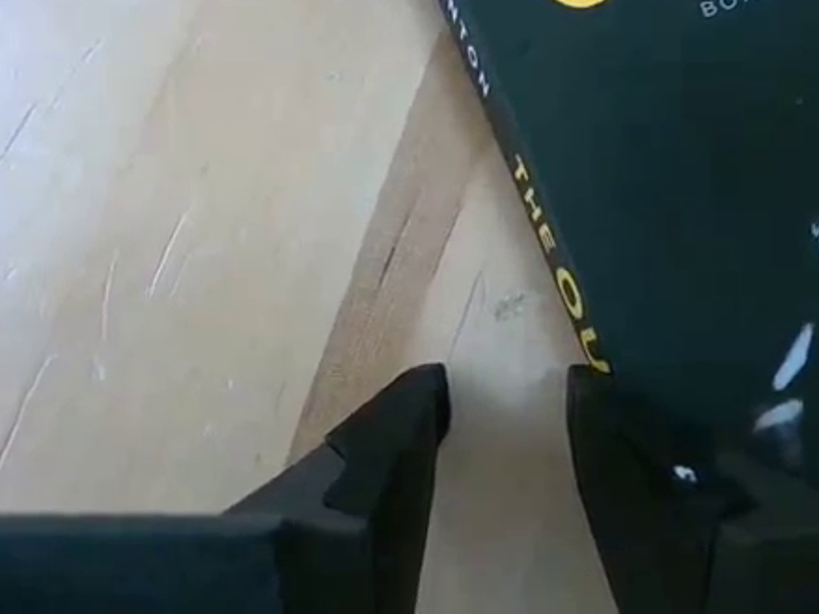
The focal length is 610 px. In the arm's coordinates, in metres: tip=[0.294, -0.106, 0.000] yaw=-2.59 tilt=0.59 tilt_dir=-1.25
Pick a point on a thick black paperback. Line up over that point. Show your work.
Thick black paperback: pixel (780, 185)
Where the gripper would land: (503, 389)
Error right in the image ≈ 0.040 m
Error up in the image ≈ 0.031 m
Image right, in the arm's axes = (cos(yaw), sin(yaw)) = (cos(-2.59), sin(-2.59)) = (-0.852, -0.524)
Image up, in the arm's axes = (-sin(yaw), cos(yaw)) = (0.524, -0.852)
Move = error right * image right + error up * image up = 0.040 * (-0.852, -0.524) + 0.031 * (0.524, -0.852) = (-0.018, -0.047) m
New position = tip + move = (0.294, -0.106) + (-0.018, -0.047) = (0.276, -0.153) m
Distance to move = sqrt((-0.018)^2 + (-0.047)^2) = 0.050 m
Lined up before moving (within 0.02 m)? 0.050 >= 0.02, so no
